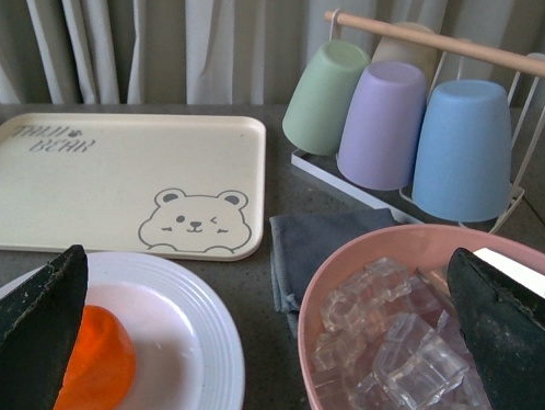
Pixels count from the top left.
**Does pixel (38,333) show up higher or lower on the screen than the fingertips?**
lower

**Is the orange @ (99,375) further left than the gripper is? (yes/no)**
yes

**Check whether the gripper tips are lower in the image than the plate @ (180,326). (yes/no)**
no

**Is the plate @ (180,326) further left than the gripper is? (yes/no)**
yes

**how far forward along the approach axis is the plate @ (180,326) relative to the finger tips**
0.145 meters

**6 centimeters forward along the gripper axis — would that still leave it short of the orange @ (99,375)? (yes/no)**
yes

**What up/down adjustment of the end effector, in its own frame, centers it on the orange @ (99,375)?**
down 0.179 meters

